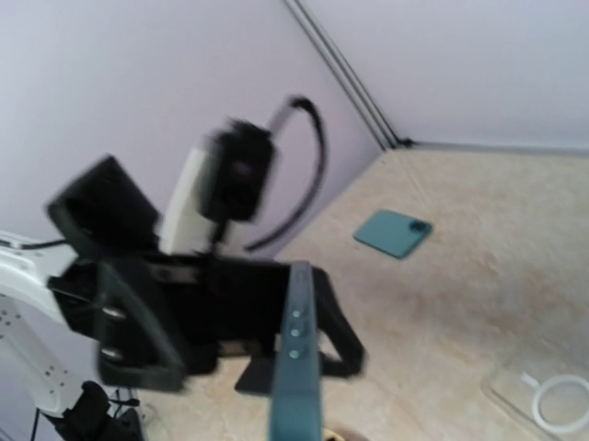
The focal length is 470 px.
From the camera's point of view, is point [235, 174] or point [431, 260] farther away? Probably point [431, 260].
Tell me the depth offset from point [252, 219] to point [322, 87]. I'd say 0.700 m.
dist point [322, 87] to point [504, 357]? They're about 0.695 m apart.
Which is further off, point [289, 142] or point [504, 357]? Point [289, 142], it's more distant.
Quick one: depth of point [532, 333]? Estimated at 0.422 m.
